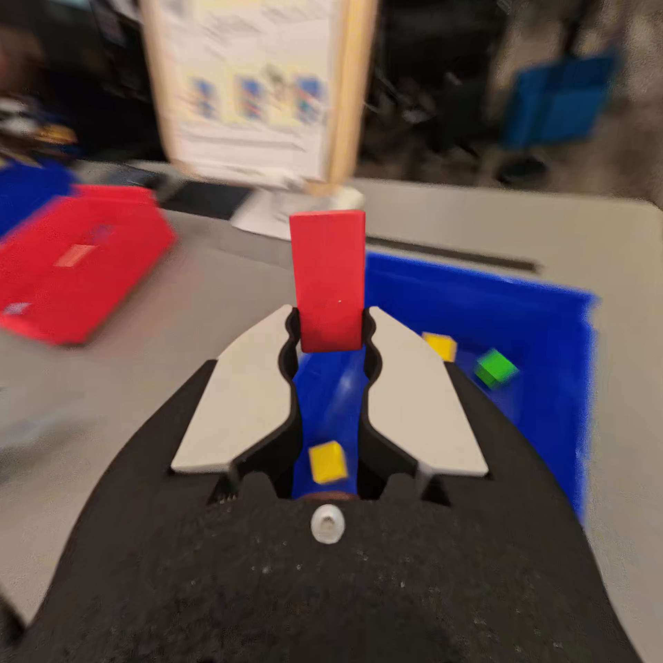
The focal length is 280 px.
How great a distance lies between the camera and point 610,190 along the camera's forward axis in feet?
4.361

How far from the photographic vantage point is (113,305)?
0.493m

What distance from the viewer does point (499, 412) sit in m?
0.075

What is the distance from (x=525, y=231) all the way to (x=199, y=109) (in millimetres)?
515

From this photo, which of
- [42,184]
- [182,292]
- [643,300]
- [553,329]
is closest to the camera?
[553,329]

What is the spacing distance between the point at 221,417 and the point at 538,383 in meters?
0.294

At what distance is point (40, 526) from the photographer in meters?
0.317

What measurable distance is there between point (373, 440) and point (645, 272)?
1.578 ft

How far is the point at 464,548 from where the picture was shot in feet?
0.152

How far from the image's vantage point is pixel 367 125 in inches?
85.31

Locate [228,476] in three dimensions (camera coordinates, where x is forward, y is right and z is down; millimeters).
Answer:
(62, -23, 32)

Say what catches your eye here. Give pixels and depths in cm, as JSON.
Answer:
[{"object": "board", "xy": [251, 89], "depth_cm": 35.7}, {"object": "red bin", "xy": [82, 265], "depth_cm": 42.8}, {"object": "yellow cube", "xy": [328, 462], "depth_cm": 26.7}, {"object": "green cube", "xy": [497, 367], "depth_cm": 28.9}, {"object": "blue bin", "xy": [502, 308], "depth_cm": 28.3}, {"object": "red block", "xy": [328, 283], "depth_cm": 11.9}]

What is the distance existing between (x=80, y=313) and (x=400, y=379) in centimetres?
55.7

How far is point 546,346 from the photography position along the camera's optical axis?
10.75 inches

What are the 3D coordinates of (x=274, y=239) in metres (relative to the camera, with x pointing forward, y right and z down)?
(0.521, -0.106, -0.172)

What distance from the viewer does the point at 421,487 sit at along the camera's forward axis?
64mm

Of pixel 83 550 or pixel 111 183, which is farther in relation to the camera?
pixel 111 183
